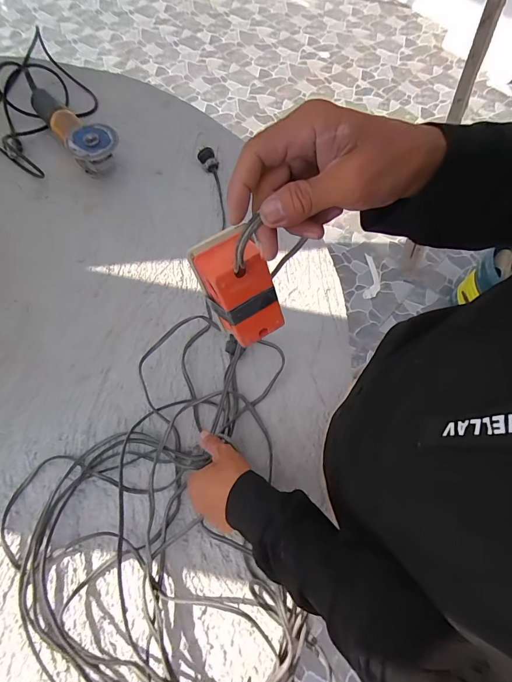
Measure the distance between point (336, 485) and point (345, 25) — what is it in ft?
9.134

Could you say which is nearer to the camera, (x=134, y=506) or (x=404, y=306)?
(x=134, y=506)

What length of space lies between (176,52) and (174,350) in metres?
2.249

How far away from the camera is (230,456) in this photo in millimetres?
456

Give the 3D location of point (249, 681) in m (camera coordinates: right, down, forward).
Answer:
(-0.008, 0.437, 0.462)

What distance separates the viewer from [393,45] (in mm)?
2135

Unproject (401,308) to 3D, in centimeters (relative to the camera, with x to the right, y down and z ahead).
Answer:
(60.5, -13.7, 149.9)

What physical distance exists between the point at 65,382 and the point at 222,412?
0.894 feet

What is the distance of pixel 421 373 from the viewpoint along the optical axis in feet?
1.017

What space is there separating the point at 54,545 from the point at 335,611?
0.415 meters

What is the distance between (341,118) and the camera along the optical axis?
0.225m

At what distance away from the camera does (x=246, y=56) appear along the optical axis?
6.847 feet

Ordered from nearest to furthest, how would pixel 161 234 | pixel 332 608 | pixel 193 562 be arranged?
pixel 332 608 → pixel 193 562 → pixel 161 234

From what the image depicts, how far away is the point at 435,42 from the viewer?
209.6cm

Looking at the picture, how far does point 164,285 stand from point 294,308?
24.9 cm

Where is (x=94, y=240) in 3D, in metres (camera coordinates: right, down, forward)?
(-0.312, -0.195, 0.698)

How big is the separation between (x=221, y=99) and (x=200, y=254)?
200.5cm

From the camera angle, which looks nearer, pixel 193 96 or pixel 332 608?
pixel 332 608

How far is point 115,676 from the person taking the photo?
45.9 centimetres

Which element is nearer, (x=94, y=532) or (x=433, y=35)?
(x=94, y=532)

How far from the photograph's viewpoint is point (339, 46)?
2114mm

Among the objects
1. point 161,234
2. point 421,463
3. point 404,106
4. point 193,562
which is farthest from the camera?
point 404,106

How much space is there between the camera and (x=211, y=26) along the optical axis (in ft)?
7.177
